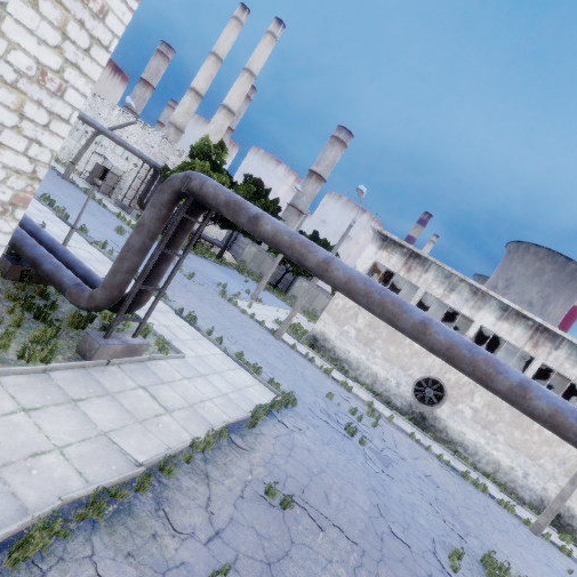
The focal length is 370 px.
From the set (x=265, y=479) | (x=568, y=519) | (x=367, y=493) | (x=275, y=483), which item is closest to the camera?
(x=275, y=483)

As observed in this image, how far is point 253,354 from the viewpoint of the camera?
17.4 m

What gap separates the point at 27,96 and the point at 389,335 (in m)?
23.6

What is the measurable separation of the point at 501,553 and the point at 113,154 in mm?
41460

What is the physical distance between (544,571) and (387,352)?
1358 cm

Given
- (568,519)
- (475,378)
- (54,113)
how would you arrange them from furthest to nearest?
1. (568,519)
2. (475,378)
3. (54,113)

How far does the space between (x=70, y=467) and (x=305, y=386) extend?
12.7 metres

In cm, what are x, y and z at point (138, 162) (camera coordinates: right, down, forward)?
(-1434, -1196, 3566)

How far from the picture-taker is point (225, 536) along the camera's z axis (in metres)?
6.48

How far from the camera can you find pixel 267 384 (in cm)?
1450

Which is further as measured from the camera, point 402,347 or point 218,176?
point 218,176

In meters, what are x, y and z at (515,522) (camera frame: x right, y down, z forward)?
(11.32, 11.68, 17.66)

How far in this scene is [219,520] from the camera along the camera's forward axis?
673 cm

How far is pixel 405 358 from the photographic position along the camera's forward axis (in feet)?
81.8

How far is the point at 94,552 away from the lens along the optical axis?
492 cm

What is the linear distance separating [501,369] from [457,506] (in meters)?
12.1

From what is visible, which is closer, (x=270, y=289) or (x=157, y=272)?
(x=157, y=272)

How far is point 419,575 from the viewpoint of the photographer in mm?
8872

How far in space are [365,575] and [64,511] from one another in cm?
628

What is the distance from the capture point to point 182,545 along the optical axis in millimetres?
5797

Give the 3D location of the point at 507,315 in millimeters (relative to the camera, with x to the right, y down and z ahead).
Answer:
(14080, 1811, 23327)

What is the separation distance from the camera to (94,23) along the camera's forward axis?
554 cm

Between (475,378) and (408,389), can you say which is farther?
(408,389)
